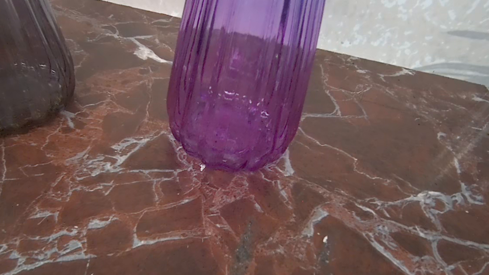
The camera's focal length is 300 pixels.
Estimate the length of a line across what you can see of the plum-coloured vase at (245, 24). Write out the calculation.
True size ≈ 7.8 cm
Edge pixels: (183, 12), (317, 38)
Size in the image = √((317 − 183)² + (38 − 12)²) = 136 px
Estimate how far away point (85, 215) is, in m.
0.193
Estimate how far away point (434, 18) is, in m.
0.379
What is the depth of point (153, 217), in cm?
19.9
